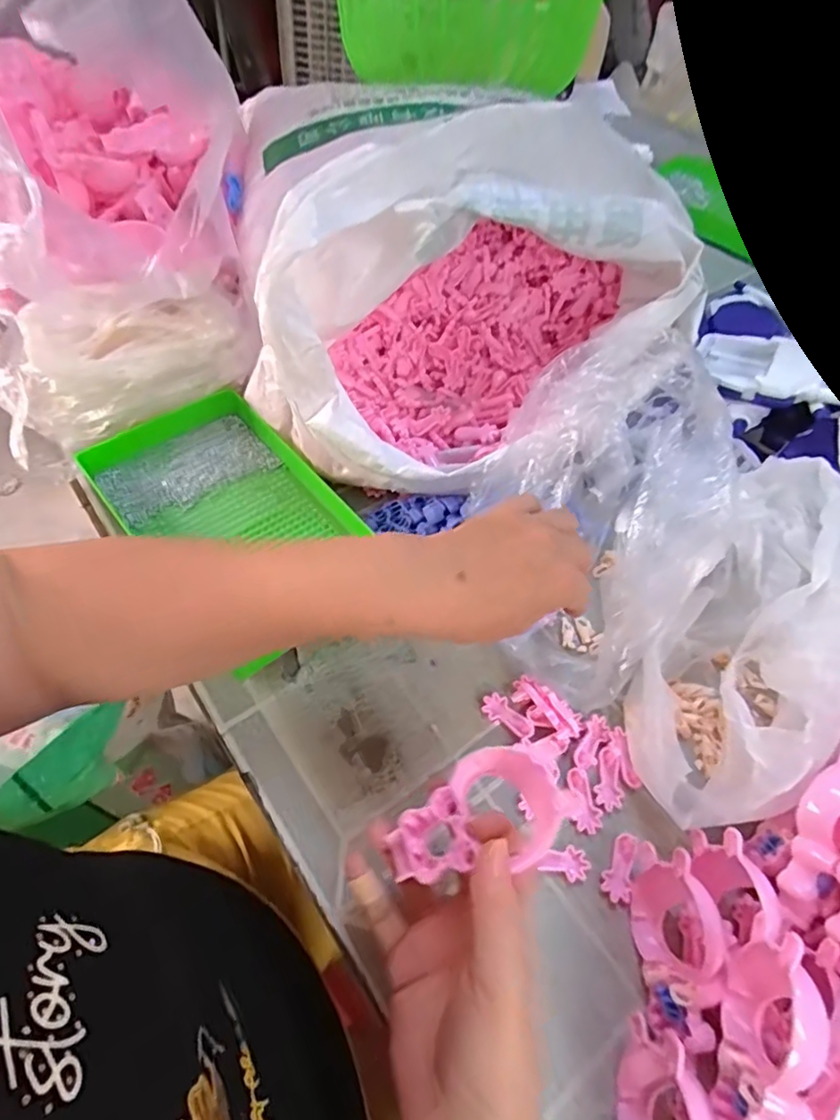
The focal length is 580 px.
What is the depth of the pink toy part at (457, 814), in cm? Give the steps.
Edges: (386, 833), (574, 809)
Physical span ≈ 10.1 cm
Span in pixels = sqrt((574 - 386)^2 + (833 - 809)^2) = 190 px
Distance from the camera = focal length * physical span / span in pixels = 580 * 10.1 / 190 = 30.8 cm
